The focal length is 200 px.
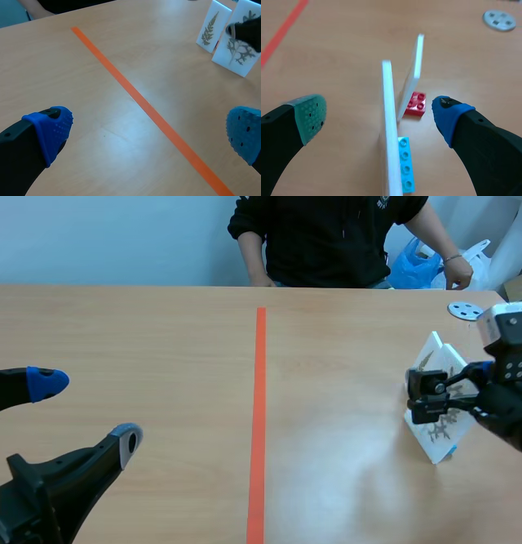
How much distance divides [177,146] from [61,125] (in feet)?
0.868

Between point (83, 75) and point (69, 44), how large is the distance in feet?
0.417

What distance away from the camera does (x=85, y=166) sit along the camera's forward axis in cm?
29.9

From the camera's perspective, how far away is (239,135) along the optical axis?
94mm

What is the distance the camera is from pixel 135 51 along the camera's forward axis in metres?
0.500

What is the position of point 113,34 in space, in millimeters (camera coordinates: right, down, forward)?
(-48, -177, 547)

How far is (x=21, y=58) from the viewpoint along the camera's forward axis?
46.1 centimetres

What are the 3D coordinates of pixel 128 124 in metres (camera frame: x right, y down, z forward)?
(-0.004, 0.049, 0.354)

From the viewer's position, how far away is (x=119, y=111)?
1.223ft

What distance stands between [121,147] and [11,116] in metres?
0.210

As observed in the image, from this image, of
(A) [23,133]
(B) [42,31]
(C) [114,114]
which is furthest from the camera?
(B) [42,31]

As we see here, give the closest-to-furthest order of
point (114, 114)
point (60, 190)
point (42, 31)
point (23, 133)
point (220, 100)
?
1. point (23, 133)
2. point (60, 190)
3. point (114, 114)
4. point (220, 100)
5. point (42, 31)

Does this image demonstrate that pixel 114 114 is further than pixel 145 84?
No

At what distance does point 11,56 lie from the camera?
1.524 ft

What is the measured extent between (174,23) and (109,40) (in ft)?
0.723

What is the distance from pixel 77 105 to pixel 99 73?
0.100 metres

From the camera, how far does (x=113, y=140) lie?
0.331 meters

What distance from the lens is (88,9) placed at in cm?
63.3

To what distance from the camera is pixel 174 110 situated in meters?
0.380

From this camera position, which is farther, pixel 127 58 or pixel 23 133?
pixel 127 58

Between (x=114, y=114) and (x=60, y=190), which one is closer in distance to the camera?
(x=60, y=190)

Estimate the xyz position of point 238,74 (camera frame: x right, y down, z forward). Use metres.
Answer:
(0.257, -0.057, 0.460)

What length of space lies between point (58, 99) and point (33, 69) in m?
0.114
